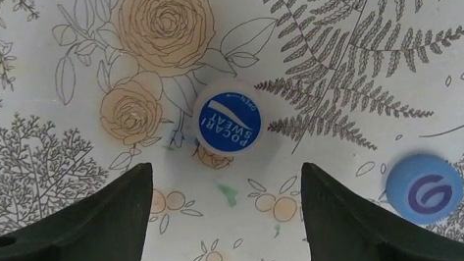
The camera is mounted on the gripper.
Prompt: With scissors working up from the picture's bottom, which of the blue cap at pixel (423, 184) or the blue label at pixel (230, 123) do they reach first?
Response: the blue cap

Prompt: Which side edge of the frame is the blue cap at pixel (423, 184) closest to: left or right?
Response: right

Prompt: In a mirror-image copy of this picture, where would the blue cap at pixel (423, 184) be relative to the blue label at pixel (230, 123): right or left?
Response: left

